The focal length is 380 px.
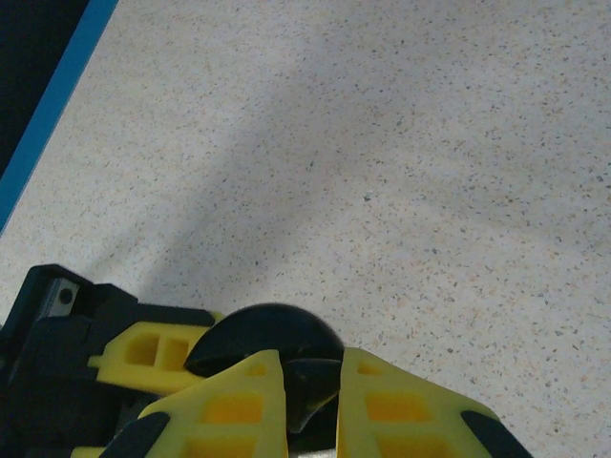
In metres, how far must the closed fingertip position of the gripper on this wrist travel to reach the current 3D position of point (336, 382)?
0.009

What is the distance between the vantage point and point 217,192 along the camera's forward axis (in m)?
0.38

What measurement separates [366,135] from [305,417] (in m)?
0.28

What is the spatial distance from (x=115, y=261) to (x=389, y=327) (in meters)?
0.30

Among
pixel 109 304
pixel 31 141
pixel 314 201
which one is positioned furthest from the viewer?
pixel 31 141

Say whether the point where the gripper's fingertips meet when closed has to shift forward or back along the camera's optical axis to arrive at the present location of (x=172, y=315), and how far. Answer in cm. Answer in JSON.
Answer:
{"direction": "forward", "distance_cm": 3.2}

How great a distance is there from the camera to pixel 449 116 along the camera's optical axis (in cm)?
31.3

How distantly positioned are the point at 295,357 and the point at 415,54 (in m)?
0.33

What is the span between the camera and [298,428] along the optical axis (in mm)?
93

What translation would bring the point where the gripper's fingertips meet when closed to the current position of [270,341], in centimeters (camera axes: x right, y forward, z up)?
(-1.1, 0.3, 0.7)

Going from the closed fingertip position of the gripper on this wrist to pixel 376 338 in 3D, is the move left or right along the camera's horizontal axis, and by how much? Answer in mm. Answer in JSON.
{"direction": "right", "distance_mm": 53}

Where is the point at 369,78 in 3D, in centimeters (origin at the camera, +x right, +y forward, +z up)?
(5.9, 35.0, 14.5)

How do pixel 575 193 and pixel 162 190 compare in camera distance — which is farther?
pixel 162 190

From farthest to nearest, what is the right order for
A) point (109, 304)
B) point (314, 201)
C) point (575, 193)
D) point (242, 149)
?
point (242, 149) → point (314, 201) → point (575, 193) → point (109, 304)

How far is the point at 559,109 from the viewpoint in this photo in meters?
0.28

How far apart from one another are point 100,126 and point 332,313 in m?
0.39

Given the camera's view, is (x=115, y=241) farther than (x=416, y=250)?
Yes

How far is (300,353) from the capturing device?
3.72 inches

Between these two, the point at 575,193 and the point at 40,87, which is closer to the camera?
the point at 575,193

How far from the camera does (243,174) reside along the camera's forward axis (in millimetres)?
376

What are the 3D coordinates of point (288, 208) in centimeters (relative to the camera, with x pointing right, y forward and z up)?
(-1.7, 34.7, 2.3)

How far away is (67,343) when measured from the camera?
12.0 cm

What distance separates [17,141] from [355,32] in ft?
1.70

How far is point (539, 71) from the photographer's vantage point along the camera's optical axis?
11.63 inches

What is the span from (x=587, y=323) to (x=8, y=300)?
1.961ft

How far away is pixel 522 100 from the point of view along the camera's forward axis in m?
0.29

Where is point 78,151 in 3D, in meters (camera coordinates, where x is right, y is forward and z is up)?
(-0.297, 0.482, 0.106)
